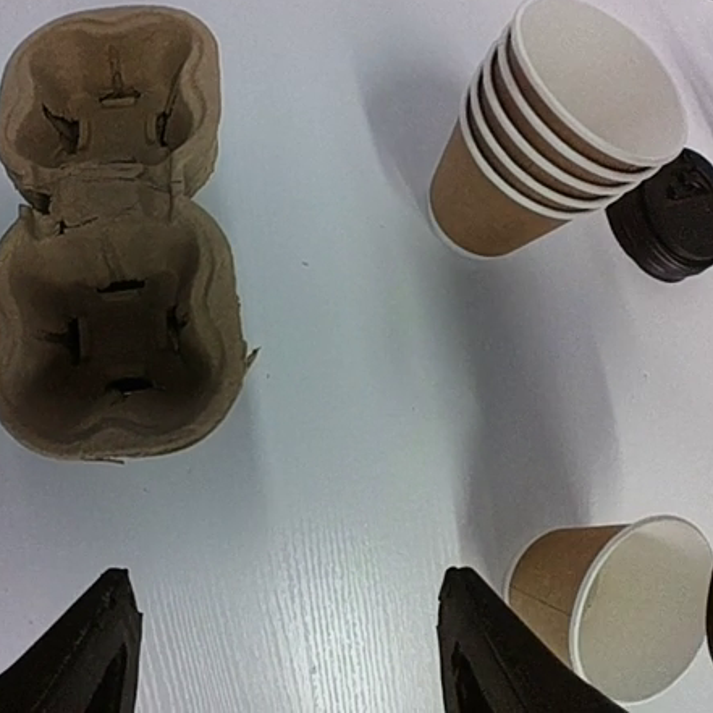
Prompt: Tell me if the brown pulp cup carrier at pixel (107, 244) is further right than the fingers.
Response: No

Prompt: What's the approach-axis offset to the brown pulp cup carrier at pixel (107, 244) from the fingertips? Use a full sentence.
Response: In the gripper's forward direction, the gap from the tips to the brown pulp cup carrier at pixel (107, 244) measures 6.0 inches.

